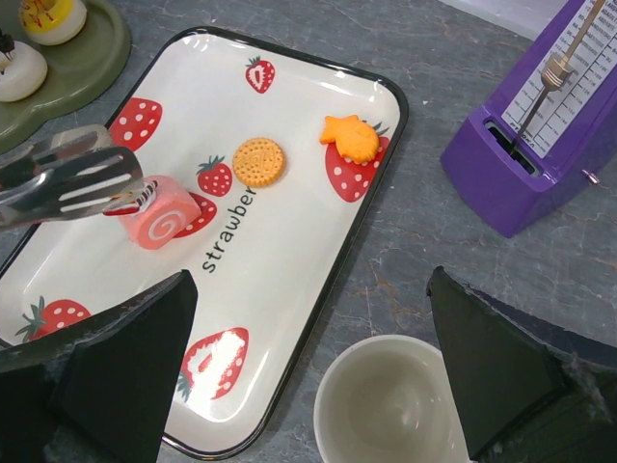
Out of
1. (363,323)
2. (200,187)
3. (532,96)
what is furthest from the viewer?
(200,187)

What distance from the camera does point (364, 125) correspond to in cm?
36.6

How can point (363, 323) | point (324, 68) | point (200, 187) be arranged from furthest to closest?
1. point (324, 68)
2. point (200, 187)
3. point (363, 323)

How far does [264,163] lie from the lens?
37.3 centimetres

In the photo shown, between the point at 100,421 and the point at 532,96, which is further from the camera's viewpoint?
the point at 532,96

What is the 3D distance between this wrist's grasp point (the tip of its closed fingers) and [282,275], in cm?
19.6

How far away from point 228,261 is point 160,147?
0.141 m

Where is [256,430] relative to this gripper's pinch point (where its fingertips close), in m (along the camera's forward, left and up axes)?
(0.138, 0.037, -0.121)

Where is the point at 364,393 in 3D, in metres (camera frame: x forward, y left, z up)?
(0.286, -0.039, -0.111)

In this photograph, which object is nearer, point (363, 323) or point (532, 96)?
point (532, 96)

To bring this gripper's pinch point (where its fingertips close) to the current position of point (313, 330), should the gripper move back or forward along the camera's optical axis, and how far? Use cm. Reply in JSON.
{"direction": "forward", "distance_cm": 17.2}

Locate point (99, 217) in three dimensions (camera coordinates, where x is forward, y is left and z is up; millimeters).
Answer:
(381, 190, 13)

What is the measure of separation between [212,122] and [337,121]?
124 mm

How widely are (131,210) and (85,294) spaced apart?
0.088 m

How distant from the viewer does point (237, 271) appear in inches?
13.71

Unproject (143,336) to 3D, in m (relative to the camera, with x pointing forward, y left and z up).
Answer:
(0.105, 0.041, -0.026)

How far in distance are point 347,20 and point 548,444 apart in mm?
454

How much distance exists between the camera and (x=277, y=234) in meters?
0.357

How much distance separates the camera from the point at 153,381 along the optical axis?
0.365 ft

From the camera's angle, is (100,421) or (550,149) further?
(550,149)

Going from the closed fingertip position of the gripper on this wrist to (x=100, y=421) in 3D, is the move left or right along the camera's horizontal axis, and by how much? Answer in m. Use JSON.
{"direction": "left", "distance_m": 0.043}

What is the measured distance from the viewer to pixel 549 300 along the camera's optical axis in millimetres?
316

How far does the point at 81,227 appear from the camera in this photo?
0.379m

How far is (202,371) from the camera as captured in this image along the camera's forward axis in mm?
320

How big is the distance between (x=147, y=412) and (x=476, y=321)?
88 millimetres

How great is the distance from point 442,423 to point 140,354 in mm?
254

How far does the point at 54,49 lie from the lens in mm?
465
